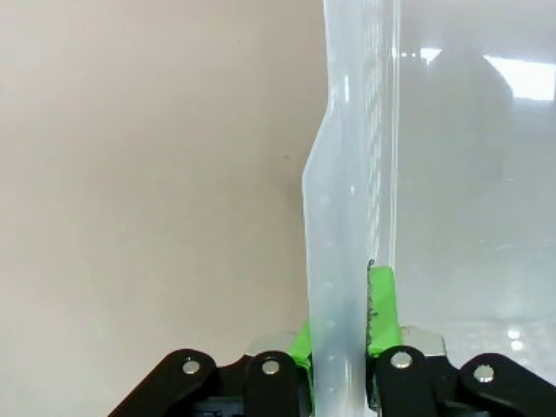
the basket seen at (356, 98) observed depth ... 0.112 m.
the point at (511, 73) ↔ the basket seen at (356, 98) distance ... 0.103 m.
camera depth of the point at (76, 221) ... 0.285 m.
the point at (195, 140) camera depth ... 0.240 m.
